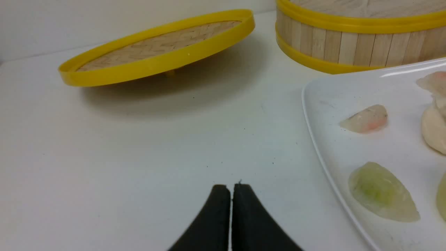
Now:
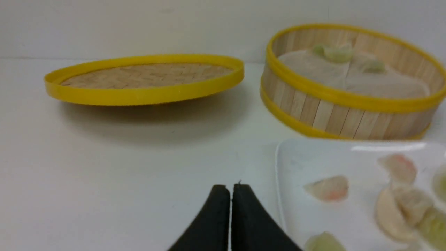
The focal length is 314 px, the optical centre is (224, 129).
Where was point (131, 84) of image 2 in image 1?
[144, 58]
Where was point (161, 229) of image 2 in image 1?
[199, 190]
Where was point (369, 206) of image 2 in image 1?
[412, 131]
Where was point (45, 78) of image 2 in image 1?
[59, 68]
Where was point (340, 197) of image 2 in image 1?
[380, 126]
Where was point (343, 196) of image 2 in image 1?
[383, 125]
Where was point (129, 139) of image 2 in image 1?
[153, 112]
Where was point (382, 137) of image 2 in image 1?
[417, 58]
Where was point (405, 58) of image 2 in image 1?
out of view
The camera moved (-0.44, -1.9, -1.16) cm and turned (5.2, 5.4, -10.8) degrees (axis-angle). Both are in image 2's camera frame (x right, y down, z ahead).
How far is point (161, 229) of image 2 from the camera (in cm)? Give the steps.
Same point in image 1: (199, 190)
Lens distortion: small
Corrected for the turn = (199, 190) rotated by (-5.2, -5.4, 10.8) degrees = (154, 212)
Shift in y = 212 − 229 = -17 px
Pixels from centre = 212 − 129 = 83 px
Depth = (focal length × move down − pixels from centre × move ahead) ÷ shift = (314 × (-1.9) − 83 × (-1.16)) ÷ (-17) = (-596.6 − (-96.28)) ÷ (-17) = -500.32 ÷ (-17) = 29.4 cm
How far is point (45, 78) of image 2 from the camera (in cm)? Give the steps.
Same point in image 1: (59, 68)
Lens distortion: small
Corrected for the turn = (59, 68) rotated by (-5.2, -5.4, 10.8) degrees = (35, 61)
Shift in y = 61 − 78 = -17 px
Pixels from centre = 61 − 129 = -68 px
Depth = (focal length × move down − pixels from centre × move ahead) ÷ shift = (314 × (-1.9) − (-68) × (-1.16)) ÷ (-17) = (-596.6 − 78.88) ÷ (-17) = -675.48 ÷ (-17) = 39.7 cm
